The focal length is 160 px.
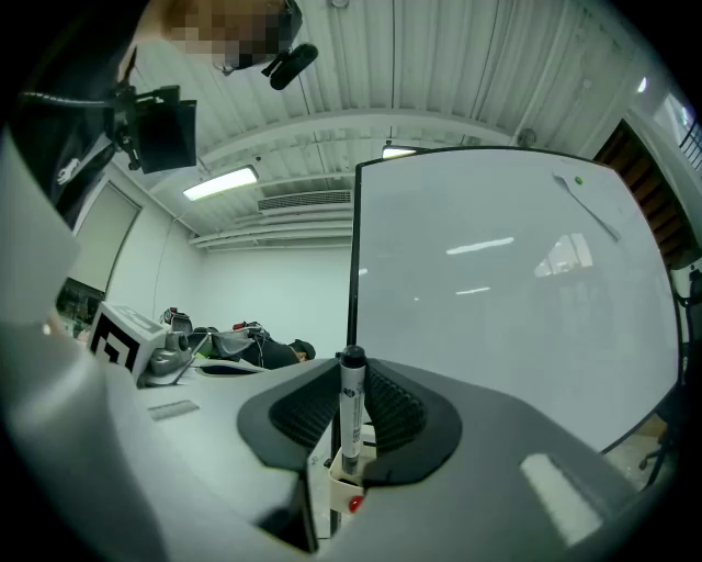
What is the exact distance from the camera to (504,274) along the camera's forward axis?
10.25 inches

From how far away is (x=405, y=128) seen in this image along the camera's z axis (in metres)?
1.195

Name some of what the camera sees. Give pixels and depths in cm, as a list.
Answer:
- black cap (352, 357): 9.8 cm

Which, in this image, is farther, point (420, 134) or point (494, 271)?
point (420, 134)

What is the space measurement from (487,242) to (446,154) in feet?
1.091

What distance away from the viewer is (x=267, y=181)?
166.1 centimetres

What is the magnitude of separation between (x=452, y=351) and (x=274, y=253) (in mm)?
2998

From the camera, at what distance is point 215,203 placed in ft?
6.824

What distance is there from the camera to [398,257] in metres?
0.347

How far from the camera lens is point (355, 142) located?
1.379 m

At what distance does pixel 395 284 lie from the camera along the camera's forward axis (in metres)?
0.330

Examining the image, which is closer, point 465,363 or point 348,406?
point 348,406

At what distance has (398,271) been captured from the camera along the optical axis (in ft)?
1.106

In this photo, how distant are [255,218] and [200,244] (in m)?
1.520

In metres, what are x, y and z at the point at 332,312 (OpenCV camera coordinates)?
(-0.296, 0.498, 2.411)

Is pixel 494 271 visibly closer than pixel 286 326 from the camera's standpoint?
Yes

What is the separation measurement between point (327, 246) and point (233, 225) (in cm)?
180.6

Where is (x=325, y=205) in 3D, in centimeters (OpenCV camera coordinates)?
(-35.0, -92.6, 197.8)
